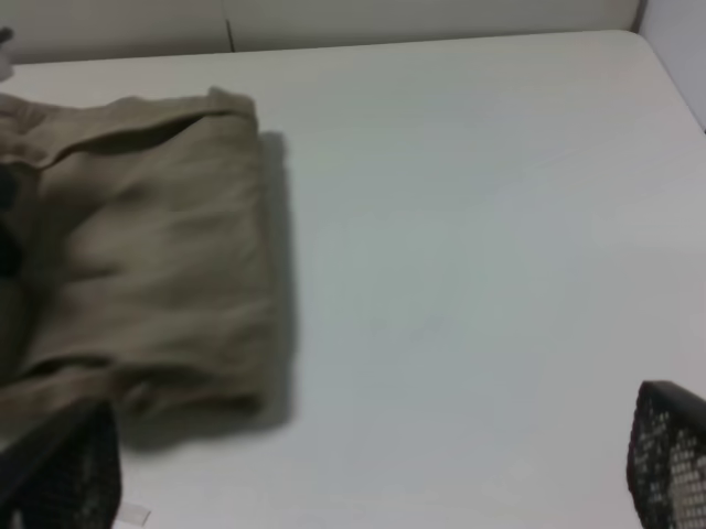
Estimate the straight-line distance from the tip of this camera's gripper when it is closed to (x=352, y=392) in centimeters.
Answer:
29.4

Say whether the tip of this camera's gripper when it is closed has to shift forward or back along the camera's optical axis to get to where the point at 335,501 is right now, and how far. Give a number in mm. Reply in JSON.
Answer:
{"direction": "forward", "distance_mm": 248}

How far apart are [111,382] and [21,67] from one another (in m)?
0.439

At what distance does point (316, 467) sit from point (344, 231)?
18.5cm

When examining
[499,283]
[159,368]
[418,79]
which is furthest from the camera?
[418,79]

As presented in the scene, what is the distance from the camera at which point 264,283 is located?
16.68 inches

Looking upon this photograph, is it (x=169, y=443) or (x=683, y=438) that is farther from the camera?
(x=169, y=443)

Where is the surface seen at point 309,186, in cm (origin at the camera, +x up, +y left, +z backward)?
(6.6, 3.3, -53.4)

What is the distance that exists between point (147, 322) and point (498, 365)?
214 mm

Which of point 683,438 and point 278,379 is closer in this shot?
point 683,438

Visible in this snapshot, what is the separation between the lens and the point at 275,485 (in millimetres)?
376

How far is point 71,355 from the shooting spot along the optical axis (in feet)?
1.187

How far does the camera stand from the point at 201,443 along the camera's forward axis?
39.5 cm

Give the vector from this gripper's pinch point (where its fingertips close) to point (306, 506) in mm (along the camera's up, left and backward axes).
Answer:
(-100, 29, -248)

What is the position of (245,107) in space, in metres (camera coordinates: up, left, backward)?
(0.130, 0.084, -0.535)

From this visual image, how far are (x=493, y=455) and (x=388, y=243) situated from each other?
0.175 meters

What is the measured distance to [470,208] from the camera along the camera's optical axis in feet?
1.666

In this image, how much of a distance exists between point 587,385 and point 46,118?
45.1 centimetres

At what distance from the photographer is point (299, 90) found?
2.028 ft

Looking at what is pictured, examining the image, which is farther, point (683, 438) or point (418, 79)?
point (418, 79)

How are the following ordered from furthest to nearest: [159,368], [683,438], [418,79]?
1. [418,79]
2. [159,368]
3. [683,438]

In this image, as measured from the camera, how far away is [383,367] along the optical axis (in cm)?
42.1

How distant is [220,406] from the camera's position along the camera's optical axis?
41.0 centimetres

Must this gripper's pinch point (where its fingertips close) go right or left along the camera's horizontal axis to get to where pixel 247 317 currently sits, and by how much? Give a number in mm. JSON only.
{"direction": "left", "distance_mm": 65}

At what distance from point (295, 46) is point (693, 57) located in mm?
364

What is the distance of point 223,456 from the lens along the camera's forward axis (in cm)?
38.8

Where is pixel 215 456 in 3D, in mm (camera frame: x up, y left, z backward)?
(-109, 78, -389)
